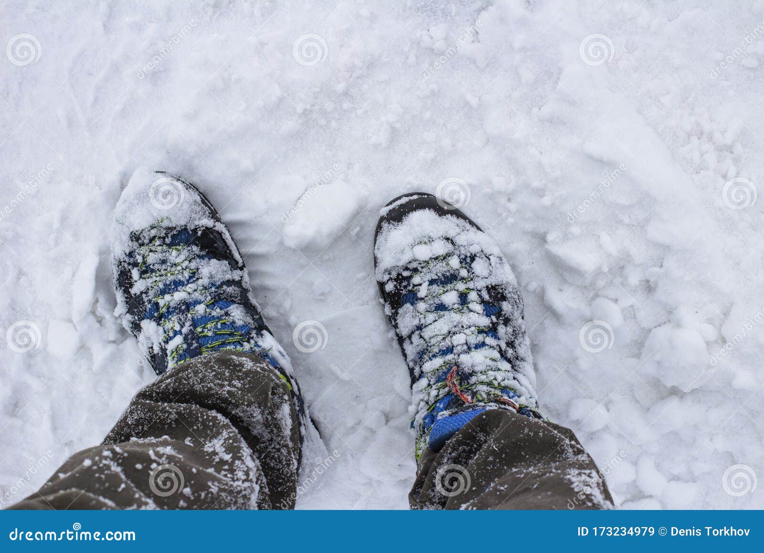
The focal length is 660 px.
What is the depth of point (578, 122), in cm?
57.0
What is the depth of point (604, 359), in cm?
59.2
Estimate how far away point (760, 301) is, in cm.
56.8
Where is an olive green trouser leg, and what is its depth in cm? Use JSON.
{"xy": [191, 445], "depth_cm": 42.1}
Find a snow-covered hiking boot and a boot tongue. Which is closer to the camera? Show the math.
Snow-covered hiking boot: at (452, 317), depth ~ 59.8 cm
Boot tongue: at (450, 426), depth ~ 50.1 cm
Compare the depths: 50.1 < 59.8
Answer: boot tongue
